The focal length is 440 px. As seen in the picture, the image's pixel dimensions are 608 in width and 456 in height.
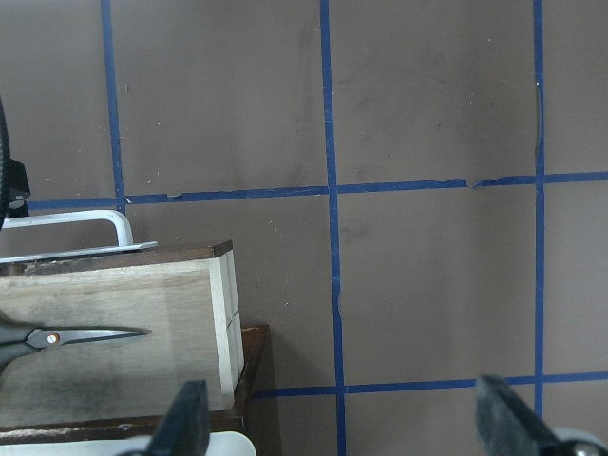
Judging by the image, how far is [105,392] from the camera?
0.372 m

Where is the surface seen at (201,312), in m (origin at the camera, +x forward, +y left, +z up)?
(0.363, 0.085, -0.068)

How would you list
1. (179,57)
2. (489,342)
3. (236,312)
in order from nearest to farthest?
(236,312), (179,57), (489,342)

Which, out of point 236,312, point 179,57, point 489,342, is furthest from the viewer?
point 489,342

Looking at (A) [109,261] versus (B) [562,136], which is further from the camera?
(B) [562,136]

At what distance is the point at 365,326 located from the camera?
525mm

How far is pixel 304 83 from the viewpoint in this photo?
1.633 feet

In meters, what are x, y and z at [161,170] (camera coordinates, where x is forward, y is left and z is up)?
(0.506, 0.165, 0.068)

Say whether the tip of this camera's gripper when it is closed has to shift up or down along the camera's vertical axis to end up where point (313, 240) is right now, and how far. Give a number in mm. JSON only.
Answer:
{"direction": "up", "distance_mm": 45}

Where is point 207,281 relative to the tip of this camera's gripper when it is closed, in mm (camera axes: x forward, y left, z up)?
(198, 92, 16)

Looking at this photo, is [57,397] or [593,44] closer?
[57,397]

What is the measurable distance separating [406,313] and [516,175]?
204 mm

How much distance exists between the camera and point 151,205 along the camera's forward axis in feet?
1.674

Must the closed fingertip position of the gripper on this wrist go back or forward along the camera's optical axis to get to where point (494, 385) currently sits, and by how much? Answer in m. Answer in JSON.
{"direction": "back", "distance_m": 0.026}

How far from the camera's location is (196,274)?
358mm

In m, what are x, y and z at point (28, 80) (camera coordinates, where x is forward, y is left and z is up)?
(0.496, 0.313, 0.169)

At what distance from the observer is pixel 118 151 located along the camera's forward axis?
0.504 meters

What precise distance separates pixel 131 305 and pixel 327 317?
9.31 inches

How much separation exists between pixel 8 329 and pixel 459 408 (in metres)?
0.482

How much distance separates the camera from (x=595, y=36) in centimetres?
49.4

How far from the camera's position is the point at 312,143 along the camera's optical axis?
0.504m

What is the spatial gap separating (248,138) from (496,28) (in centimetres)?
30.4

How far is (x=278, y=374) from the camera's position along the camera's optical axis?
0.530 m

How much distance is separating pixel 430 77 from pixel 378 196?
0.145 meters

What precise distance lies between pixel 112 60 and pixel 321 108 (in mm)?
241

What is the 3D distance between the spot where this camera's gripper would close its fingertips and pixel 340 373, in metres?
0.388

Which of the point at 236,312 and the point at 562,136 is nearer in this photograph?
the point at 236,312
